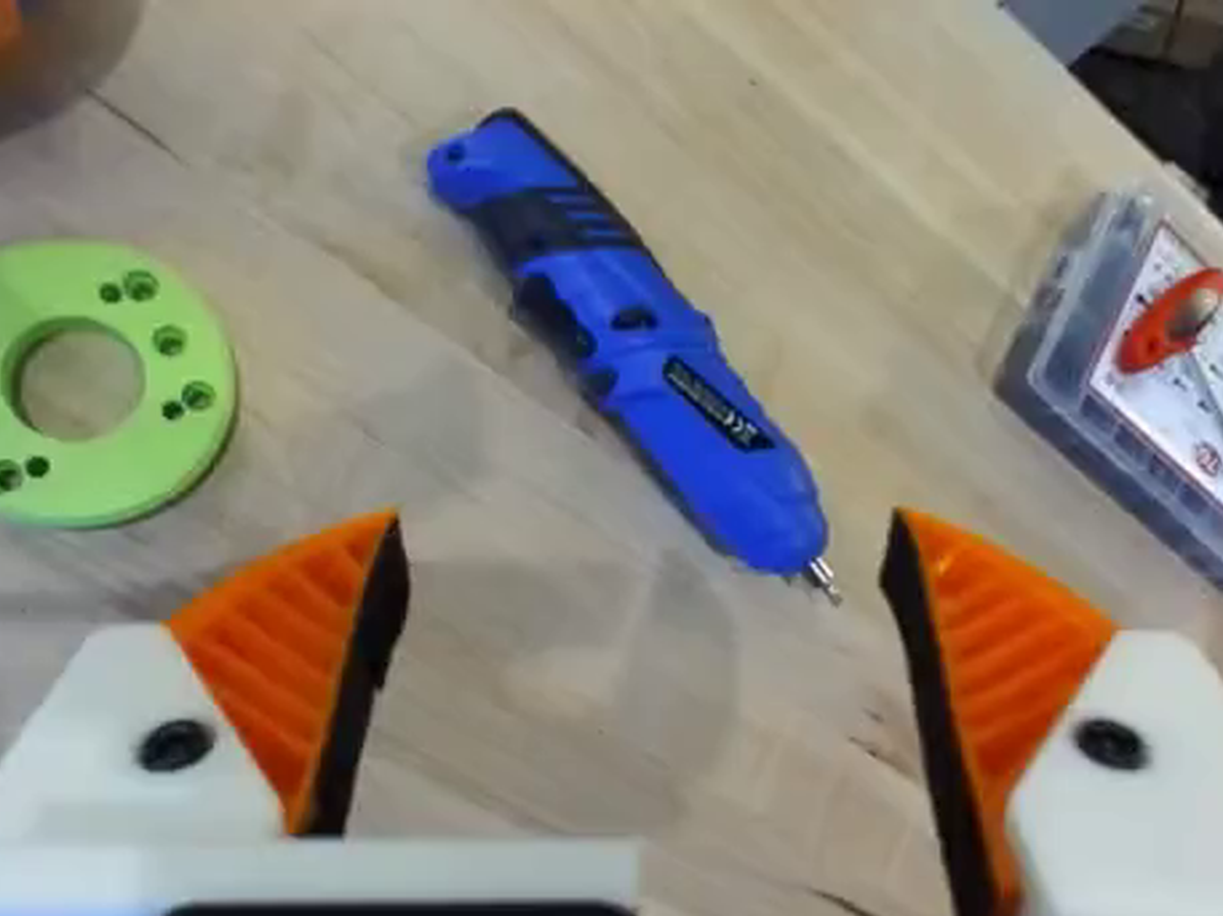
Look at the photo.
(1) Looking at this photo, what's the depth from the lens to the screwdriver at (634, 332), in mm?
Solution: About 350 mm
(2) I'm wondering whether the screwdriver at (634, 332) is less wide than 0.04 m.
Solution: No
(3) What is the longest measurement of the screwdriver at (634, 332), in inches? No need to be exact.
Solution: About 9 in
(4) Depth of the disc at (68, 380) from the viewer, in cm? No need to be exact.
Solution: About 31 cm
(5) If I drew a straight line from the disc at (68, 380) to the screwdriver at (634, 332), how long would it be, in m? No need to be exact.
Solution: About 0.18 m
